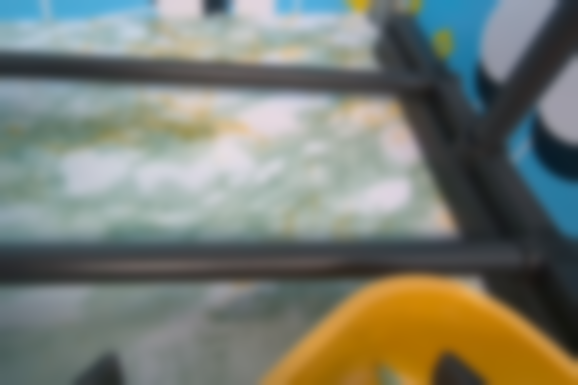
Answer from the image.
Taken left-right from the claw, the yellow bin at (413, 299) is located 0.05 metres to the right.
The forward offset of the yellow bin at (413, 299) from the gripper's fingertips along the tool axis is 0.03 metres.
